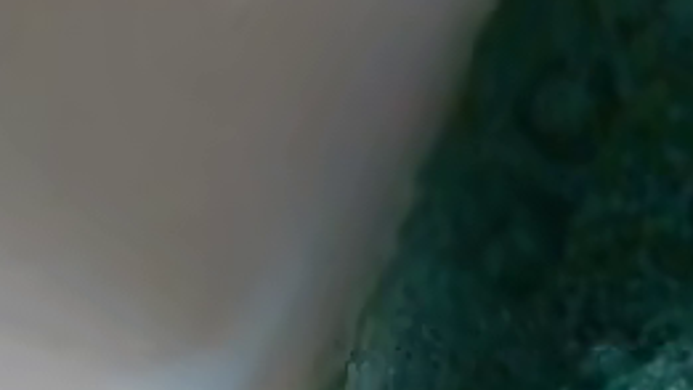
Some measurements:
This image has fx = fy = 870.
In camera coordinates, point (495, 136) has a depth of 3.0 in.
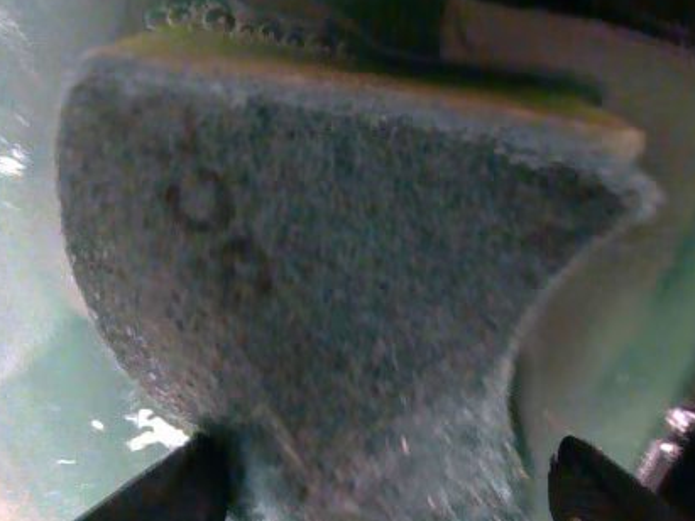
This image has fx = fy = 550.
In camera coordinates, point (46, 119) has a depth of 3.4 in.
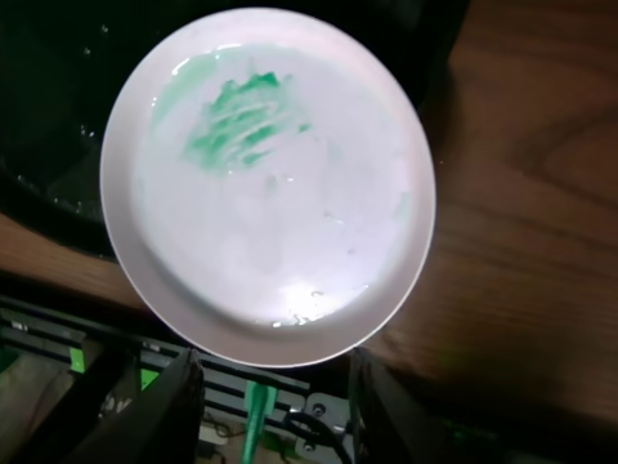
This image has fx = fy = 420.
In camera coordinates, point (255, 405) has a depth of 11.5 in.
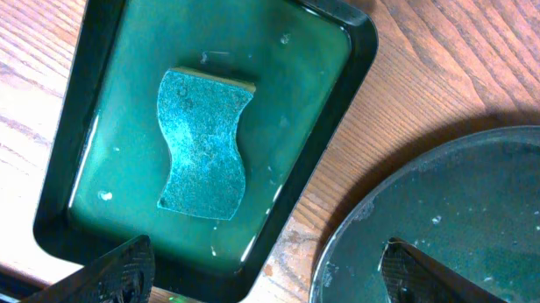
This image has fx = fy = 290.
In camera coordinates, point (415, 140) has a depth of 10.4 in.
